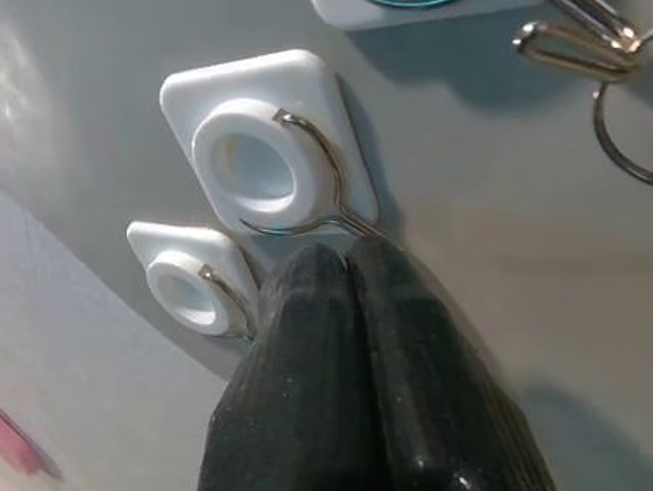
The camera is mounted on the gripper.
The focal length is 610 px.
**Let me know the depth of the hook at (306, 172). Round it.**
0.12 m, roughly.

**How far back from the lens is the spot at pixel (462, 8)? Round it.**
0.09 m, roughly.

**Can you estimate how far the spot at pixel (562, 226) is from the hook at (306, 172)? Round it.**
Somewhere around 0.05 m.

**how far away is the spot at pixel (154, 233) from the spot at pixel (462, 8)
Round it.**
It comes to 0.12 m.

